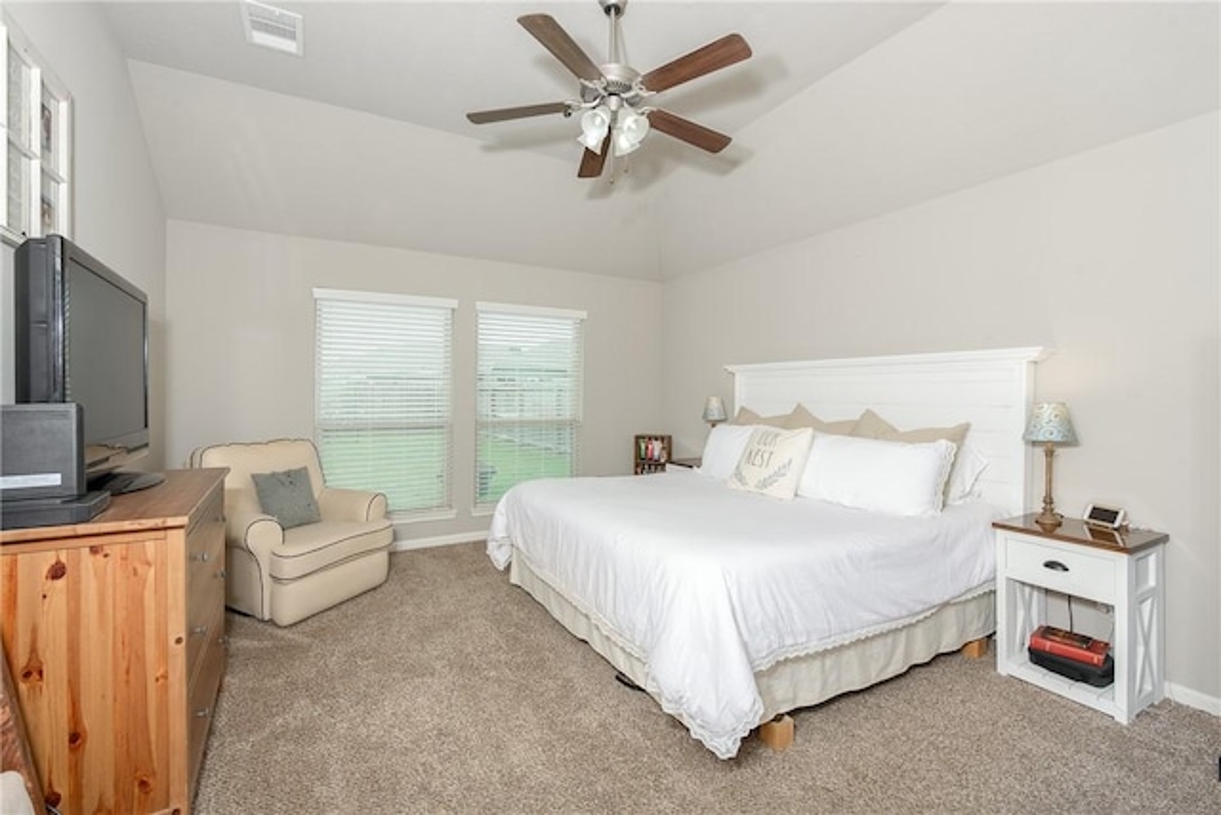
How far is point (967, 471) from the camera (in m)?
3.09
